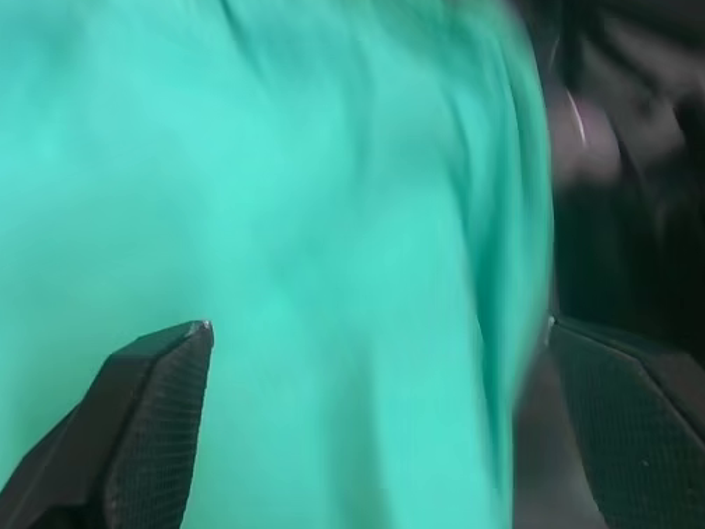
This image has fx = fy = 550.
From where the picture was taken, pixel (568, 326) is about 4 in away.
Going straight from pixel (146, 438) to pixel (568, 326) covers 3 in.
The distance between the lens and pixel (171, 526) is 3 in.
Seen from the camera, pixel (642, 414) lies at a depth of 3 in.
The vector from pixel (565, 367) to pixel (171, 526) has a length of 3 in.
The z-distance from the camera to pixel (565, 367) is 4 in.
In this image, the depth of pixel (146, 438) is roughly 3 in.
